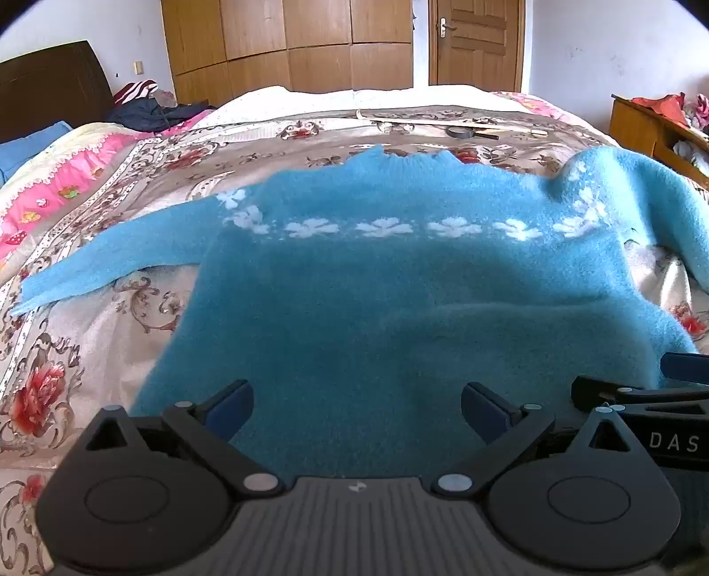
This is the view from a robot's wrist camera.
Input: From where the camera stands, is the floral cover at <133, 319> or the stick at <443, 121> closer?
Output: I'd say the floral cover.
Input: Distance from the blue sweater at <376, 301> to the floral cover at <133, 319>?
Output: About 21.5 cm, straight-line.
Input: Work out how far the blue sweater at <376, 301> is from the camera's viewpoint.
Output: It's 24.6 cm away.
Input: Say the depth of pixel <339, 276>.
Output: The camera is 26.7 cm from pixel <339, 276>.
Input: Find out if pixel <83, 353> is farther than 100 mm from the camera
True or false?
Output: true
